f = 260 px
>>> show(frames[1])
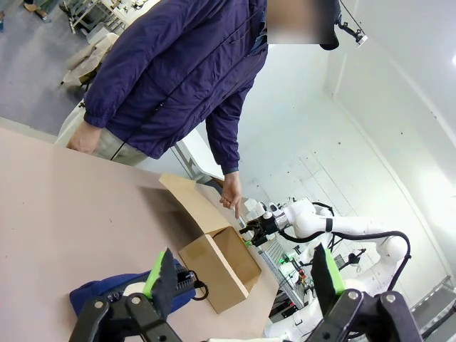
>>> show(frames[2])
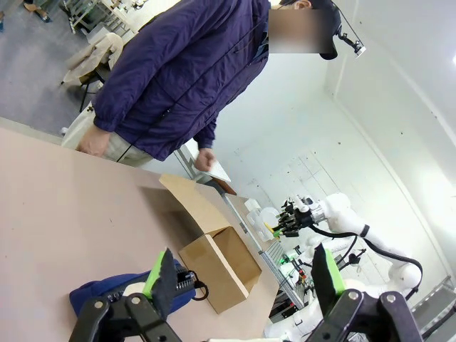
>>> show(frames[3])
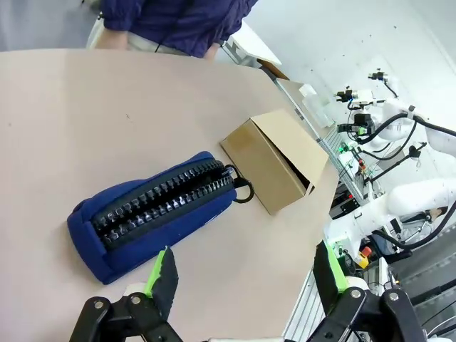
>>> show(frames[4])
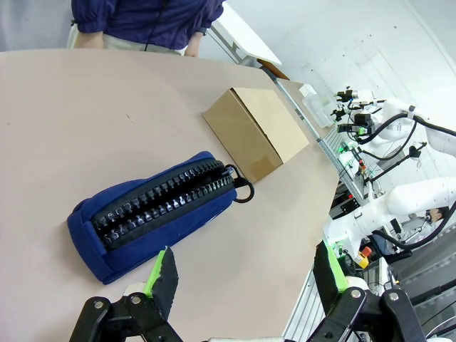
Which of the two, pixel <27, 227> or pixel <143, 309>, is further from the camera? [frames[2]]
pixel <27, 227>
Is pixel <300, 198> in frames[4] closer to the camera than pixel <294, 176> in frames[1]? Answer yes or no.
yes
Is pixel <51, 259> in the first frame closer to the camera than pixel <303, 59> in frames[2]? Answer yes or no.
yes
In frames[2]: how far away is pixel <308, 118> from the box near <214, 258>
about 333 cm
